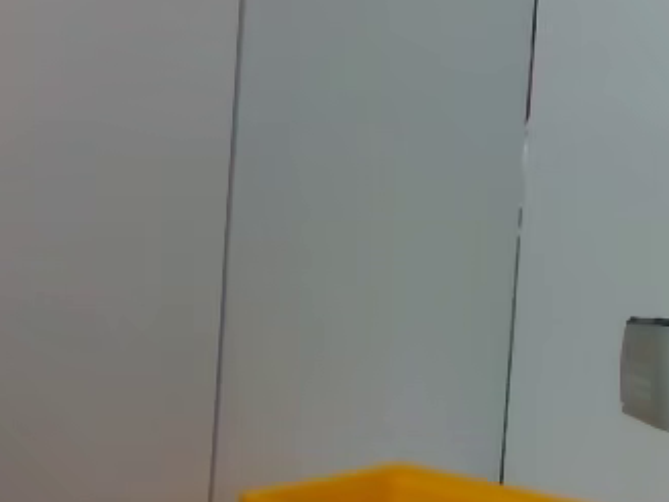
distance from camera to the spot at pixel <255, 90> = 28.3 inches
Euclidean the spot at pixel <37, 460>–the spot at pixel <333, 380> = 10.2 inches
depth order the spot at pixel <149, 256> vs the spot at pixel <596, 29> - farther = The spot at pixel <596, 29>
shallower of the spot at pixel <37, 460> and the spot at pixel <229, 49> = The spot at pixel <37, 460>
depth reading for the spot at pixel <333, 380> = 32.1 inches
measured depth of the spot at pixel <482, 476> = 40.6 inches
